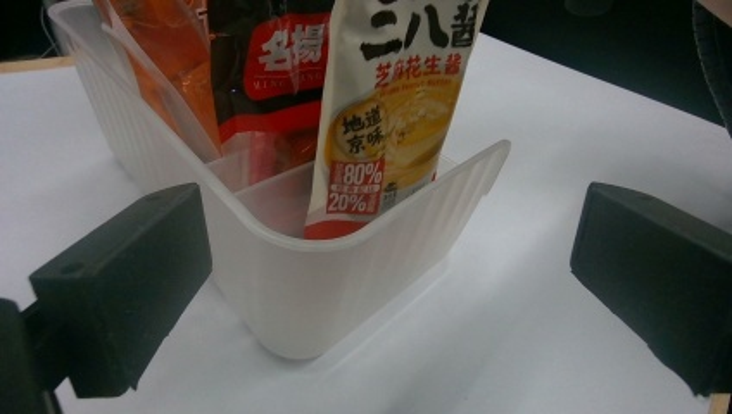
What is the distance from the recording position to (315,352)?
166 millimetres

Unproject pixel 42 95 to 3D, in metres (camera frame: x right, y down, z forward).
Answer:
(-0.263, -0.091, 0.302)

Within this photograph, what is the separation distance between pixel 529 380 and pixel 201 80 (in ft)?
0.71

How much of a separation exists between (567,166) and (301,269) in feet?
1.05

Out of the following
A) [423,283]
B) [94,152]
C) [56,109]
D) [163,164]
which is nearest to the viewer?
[163,164]

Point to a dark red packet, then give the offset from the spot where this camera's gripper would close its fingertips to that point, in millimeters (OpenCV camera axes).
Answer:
(275, 78), offset (-41, -46, 41)

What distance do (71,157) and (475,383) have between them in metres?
0.29

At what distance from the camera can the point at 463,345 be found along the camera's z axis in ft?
0.63

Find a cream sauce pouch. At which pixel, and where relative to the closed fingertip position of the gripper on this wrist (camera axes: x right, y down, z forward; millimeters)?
(392,112), offset (6, -32, 39)

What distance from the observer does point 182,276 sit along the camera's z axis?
7.9 centimetres

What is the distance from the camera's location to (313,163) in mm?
177

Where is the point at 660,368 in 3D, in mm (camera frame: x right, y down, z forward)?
(158, 87, 200)

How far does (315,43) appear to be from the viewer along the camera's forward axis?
0.15 m

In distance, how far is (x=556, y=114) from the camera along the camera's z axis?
43.8 cm

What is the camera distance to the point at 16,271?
18.4 centimetres

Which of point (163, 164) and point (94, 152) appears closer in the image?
point (163, 164)

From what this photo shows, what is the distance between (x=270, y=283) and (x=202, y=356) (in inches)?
2.85

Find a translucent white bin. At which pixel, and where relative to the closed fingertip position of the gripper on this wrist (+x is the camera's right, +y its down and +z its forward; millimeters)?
(344, 283), offset (-12, 31, 21)

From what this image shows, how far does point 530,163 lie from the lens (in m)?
0.34

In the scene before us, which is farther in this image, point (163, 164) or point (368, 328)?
point (368, 328)
